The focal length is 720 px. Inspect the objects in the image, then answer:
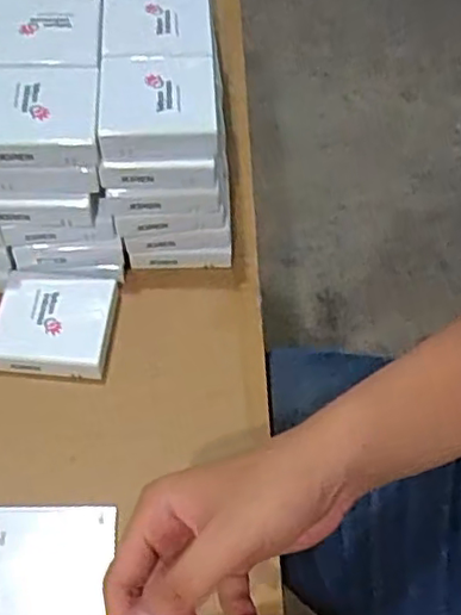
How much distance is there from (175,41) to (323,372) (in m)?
0.282

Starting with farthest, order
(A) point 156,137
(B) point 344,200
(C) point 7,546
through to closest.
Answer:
(B) point 344,200, (A) point 156,137, (C) point 7,546

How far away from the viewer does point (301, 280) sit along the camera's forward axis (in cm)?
157.4

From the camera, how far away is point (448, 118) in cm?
193.6

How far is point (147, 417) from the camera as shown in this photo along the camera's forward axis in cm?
54.6

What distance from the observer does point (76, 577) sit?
0.460 meters

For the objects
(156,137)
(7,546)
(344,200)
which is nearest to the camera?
(7,546)

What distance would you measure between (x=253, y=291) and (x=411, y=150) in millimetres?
1357

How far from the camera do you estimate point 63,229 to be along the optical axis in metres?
0.572

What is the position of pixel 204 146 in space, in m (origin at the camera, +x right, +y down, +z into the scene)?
(-0.019, -0.114, 0.545)

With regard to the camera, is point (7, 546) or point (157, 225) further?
point (157, 225)

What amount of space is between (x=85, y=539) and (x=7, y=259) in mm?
236

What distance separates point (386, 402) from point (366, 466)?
35mm

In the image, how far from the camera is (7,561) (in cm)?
46.8

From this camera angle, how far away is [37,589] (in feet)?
1.500

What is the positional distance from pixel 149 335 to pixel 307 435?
0.250 meters

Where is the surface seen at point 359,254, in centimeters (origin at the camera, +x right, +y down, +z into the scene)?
(28.9, -11.2, 164.4)

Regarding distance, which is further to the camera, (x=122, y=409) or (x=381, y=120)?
(x=381, y=120)

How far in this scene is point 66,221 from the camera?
561mm

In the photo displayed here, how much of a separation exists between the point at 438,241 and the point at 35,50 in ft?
4.160

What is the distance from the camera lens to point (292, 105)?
6.069 feet

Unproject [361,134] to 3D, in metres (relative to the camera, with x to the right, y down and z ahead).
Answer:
(0.327, -0.420, 1.866)
